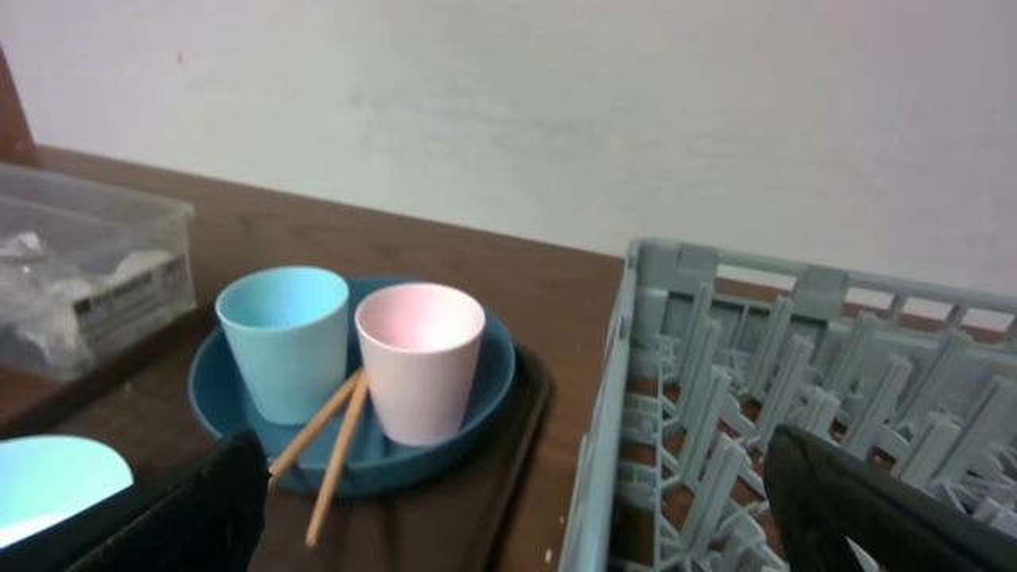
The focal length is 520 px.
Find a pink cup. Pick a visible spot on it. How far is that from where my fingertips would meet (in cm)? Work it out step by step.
Where the fingertips would meet: pixel (502, 473), depth: about 9.5 cm
Pink cup: pixel (418, 318), depth: about 33.3 cm
Forward = object depth - fingertip depth = 33.3 - 9.5 = 23.8 cm
Right of the fingertips: about -5.5 cm
Down from the fingertips: about -1.2 cm
Straight-line distance = sqrt(forward^2 + right^2 + down^2) = sqrt(23.8^2 + (-5.5)^2 + (-1.2)^2) = 24.5 cm
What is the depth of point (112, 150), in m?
0.798
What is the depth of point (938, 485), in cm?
31.3
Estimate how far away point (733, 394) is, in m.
0.388
